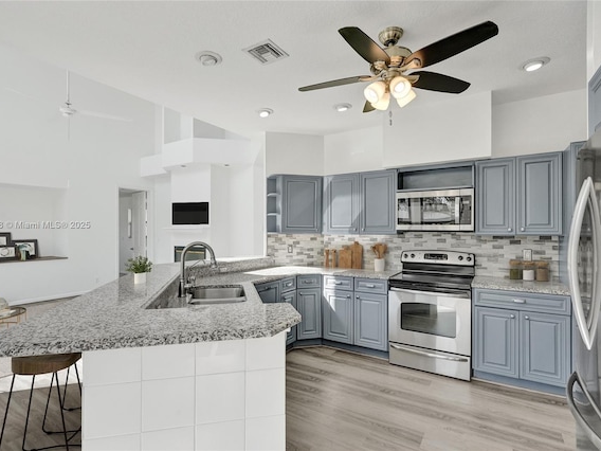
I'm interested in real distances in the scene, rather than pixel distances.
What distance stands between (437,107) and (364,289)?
6.85 feet

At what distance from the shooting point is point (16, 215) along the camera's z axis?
6406 mm

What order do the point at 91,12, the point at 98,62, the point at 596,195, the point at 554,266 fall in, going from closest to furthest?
the point at 596,195, the point at 91,12, the point at 98,62, the point at 554,266

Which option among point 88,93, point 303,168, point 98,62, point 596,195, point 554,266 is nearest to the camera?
point 596,195

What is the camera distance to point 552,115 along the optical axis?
350cm

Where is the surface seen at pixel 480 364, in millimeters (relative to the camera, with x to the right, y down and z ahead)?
(1651, 1275, 3238)

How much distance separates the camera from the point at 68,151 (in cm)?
672

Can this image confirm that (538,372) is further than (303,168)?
No

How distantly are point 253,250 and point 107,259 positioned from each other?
3.24 meters

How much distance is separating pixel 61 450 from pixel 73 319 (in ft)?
4.13

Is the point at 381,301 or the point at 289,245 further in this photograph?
the point at 289,245

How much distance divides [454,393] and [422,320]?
701 millimetres

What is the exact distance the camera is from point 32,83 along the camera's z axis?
20.6ft

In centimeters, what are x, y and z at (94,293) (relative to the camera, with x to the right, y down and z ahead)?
(-127, 42, 212)

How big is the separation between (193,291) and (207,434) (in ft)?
4.96

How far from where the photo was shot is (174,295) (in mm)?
2690

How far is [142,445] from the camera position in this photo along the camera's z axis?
4.50 ft

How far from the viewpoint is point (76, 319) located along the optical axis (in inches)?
60.1

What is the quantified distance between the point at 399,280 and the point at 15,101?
6.97 m

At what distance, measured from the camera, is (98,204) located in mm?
7230

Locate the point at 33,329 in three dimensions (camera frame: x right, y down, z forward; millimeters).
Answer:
(-1048, 409, 1348)

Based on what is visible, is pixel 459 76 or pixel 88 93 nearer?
pixel 459 76

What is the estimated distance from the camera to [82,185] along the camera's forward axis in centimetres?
693
